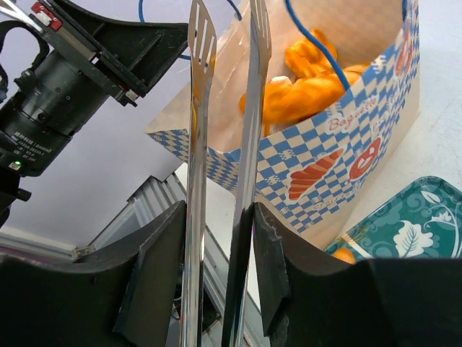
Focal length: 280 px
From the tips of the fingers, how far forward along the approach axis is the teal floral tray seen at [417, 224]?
The teal floral tray: 4.3 in.
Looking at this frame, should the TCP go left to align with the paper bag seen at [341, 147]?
no
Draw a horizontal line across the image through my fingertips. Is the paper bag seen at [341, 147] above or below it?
The paper bag seen at [341, 147] appears above the fingertips in the image.
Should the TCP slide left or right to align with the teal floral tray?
It's right for the teal floral tray.
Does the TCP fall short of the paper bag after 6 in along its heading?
no
